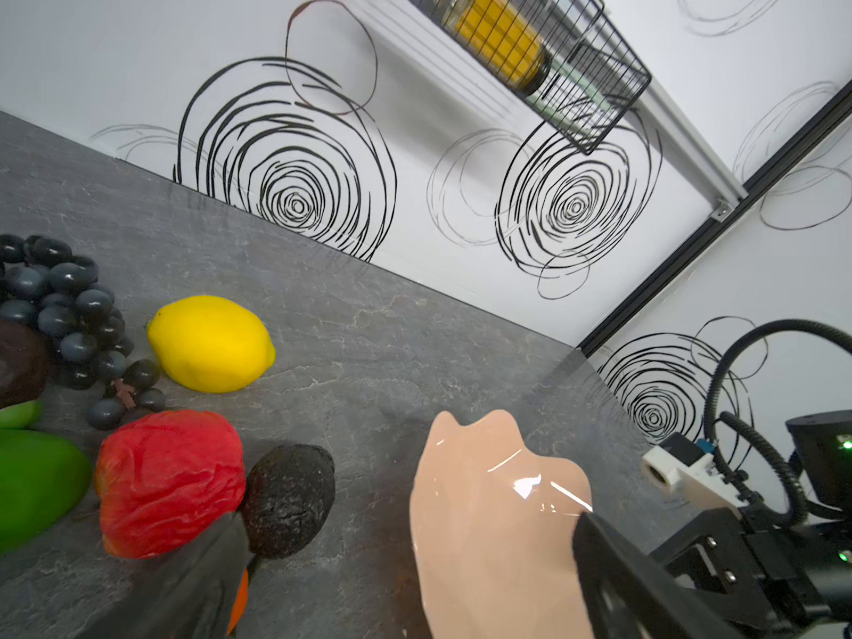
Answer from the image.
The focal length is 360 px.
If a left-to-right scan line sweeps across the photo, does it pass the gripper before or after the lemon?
after
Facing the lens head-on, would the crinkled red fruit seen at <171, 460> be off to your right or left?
right
